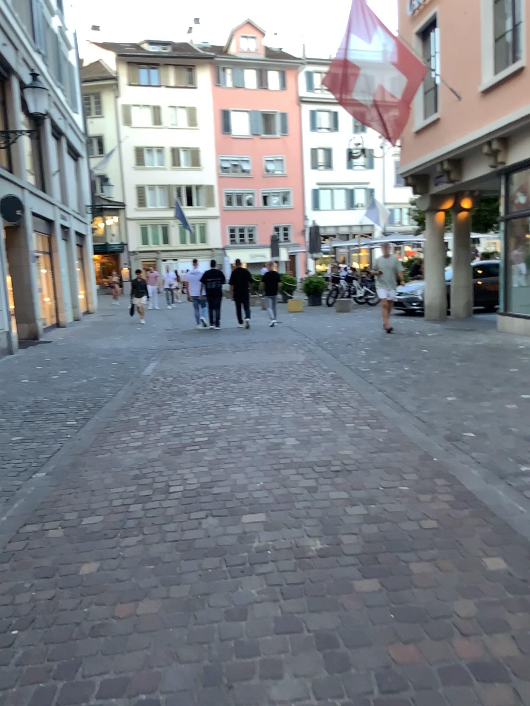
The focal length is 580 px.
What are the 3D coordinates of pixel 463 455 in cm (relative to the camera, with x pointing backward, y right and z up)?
(-388, 133, -73)

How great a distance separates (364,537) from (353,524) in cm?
16

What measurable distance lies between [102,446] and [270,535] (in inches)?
85.0

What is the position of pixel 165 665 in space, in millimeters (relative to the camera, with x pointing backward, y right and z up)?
(-1953, -328, -1069)

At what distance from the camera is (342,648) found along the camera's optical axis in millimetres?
1980

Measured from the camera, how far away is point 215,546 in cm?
279

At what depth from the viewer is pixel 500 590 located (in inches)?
90.1

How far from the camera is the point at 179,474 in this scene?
12.6 ft

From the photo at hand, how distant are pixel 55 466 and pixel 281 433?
5.58 ft

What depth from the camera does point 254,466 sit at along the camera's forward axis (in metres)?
3.90

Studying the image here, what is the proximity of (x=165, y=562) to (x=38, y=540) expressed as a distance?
31.5 inches

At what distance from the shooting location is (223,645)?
2.04m

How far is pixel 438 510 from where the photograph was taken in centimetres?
306

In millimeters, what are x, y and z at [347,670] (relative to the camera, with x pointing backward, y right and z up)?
(-1866, 268, -1039)

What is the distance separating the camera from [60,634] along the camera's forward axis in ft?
7.09

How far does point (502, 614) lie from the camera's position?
2.13 metres
